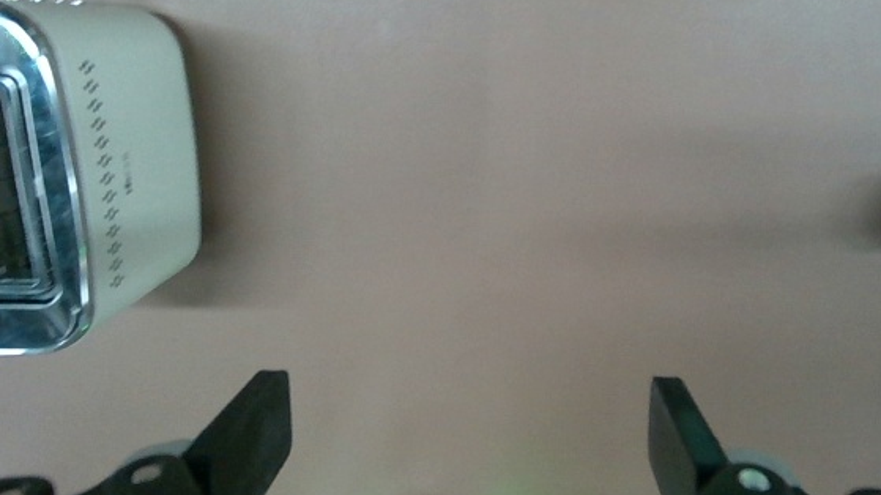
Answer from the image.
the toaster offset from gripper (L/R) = Left by 28.2 centimetres.
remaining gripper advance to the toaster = 27.2 centimetres.
